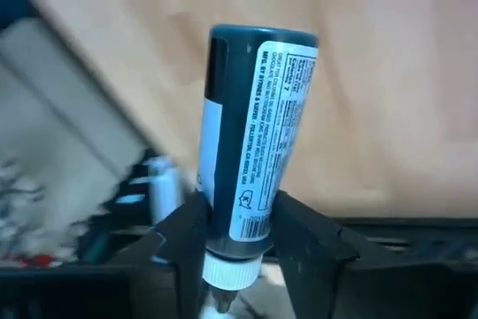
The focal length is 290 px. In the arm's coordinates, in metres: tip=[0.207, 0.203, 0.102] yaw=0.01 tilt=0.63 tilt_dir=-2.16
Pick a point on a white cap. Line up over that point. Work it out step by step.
White cap: pixel (229, 275)
Going straight down, the gripper lands at: (245, 208)
Offset right in the image ≈ 0.002 m
Offset up in the image ≈ -0.006 m
Image right, in the arm's axes = (cos(yaw), sin(yaw)) = (cos(0.01), sin(0.01)) = (1.000, 0.010)
Image up, in the arm's axes = (-sin(yaw), cos(yaw)) = (-0.010, 1.000)
Move = offset right * image right + offset up * image up = 0.002 * (1.000, 0.010) + (-0.006) * (-0.010, 1.000) = (0.002, -0.006) m
Goal = tip + move = (0.207, 0.203) + (0.002, -0.006) = (0.209, 0.197) m
Distance to move = sqrt(0.002^2 + (-0.006)^2) = 0.006 m
Lined up to begin with (within 0.02 m)? 0.006 < 0.02, so yes
